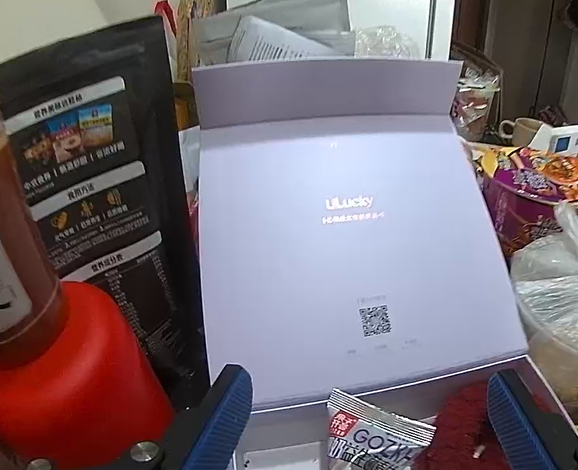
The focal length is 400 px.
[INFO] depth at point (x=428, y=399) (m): 0.243
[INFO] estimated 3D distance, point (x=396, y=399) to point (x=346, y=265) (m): 0.097
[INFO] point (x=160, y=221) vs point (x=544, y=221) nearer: point (x=160, y=221)
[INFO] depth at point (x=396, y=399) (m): 0.238
